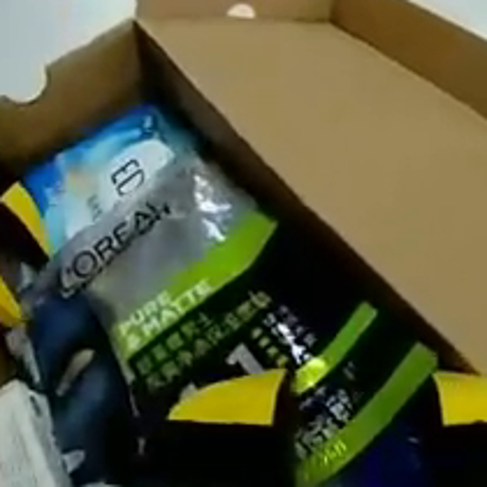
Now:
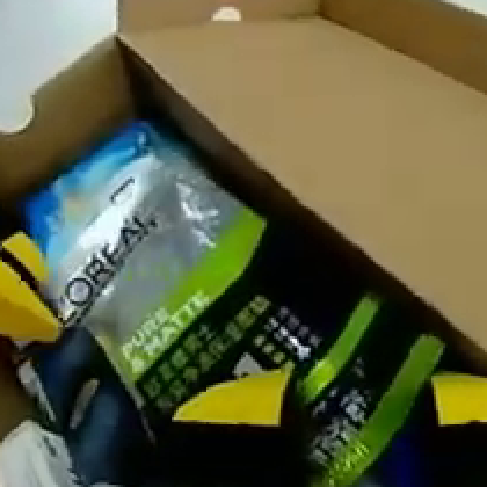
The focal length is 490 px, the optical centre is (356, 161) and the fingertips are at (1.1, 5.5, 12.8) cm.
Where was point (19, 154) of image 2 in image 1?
[29, 123]
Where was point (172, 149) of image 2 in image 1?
[178, 136]
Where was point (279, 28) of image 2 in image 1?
[291, 31]
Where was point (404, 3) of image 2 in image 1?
[414, 19]
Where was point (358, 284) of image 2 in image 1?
[356, 288]
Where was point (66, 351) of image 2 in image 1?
[60, 320]
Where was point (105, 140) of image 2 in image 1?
[111, 119]
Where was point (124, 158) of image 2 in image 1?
[127, 139]
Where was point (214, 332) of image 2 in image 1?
[213, 320]
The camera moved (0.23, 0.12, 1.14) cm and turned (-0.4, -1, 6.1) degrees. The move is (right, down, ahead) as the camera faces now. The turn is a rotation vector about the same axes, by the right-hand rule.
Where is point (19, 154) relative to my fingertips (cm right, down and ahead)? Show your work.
Match in image 1: (29, 123)
Lens distortion: too large to triangulate
Depth by eye ~ 23.1 cm
Right of the camera ~ -19.2 cm
Down from the camera ~ -0.4 cm
From the fingertips = (right, down, depth) - fingertips = (-19.2, -0.4, 23.1) - (1.1, 5.5, 12.8) = (-20.3, -5.9, 10.3) cm
Between the fingers? no
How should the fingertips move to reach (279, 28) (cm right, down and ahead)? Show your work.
Match in image 1: (291, 31)
Lens distortion: small
Corrected for the turn = (291, 31) rotated by (0.4, 1, -6.1) degrees = (286, 35)
Parallax in x = 286 - 279 = 7 px, too small to triangulate
Depth by eye ~ 30.0 cm
Right of the camera ~ -4.9 cm
Down from the camera ~ -8.4 cm
From the fingertips = (right, down, depth) - fingertips = (-4.9, -8.4, 30.0) - (1.1, 5.5, 12.8) = (-6.0, -13.9, 17.2) cm
Between the fingers? no
